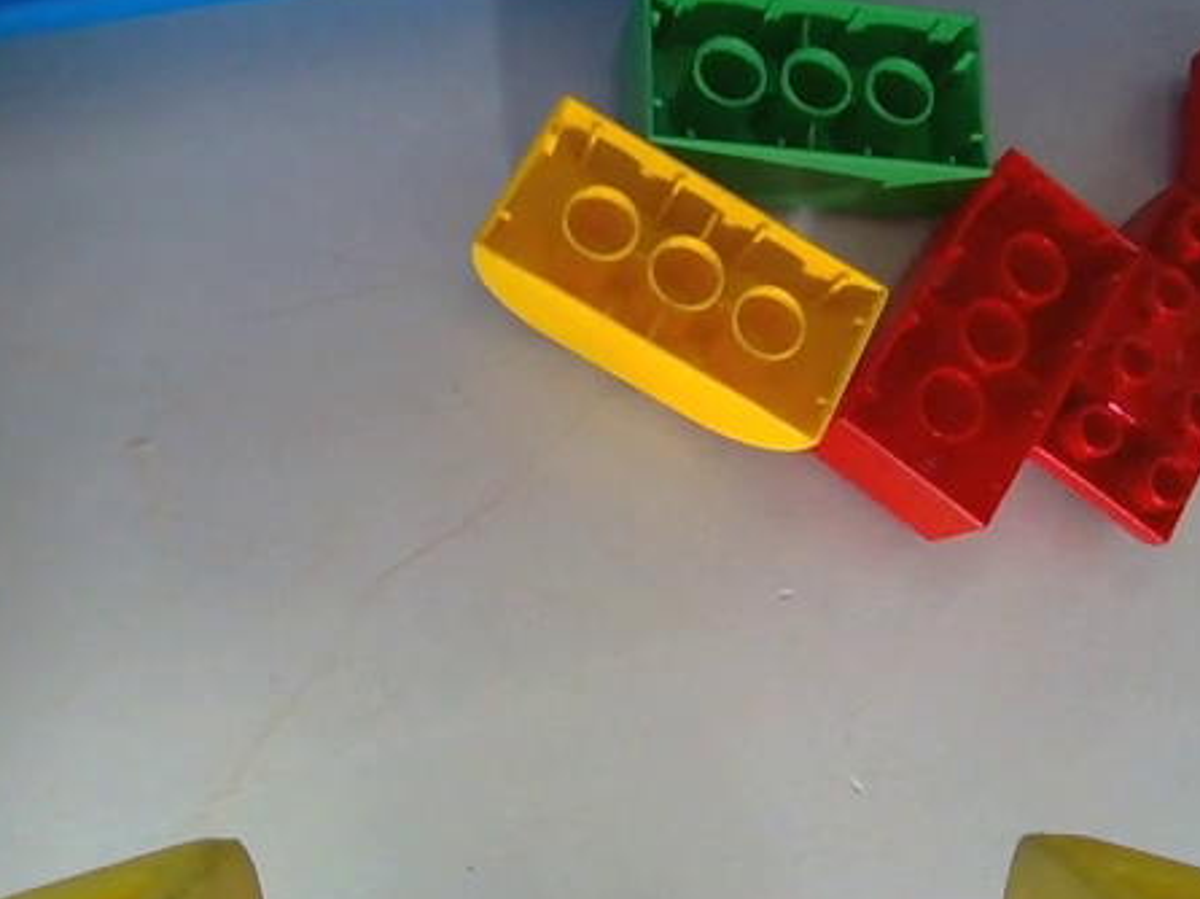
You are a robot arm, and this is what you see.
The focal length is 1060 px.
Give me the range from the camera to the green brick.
It's 19.0 centimeters away.
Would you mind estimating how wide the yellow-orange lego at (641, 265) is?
It measures about 3.5 centimeters.
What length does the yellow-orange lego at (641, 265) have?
I'd put the yellow-orange lego at (641, 265) at 6.3 centimeters.
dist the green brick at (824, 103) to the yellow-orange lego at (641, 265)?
5.0 centimeters or so.
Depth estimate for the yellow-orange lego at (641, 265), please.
It's roughly 17.2 centimeters from the lens.
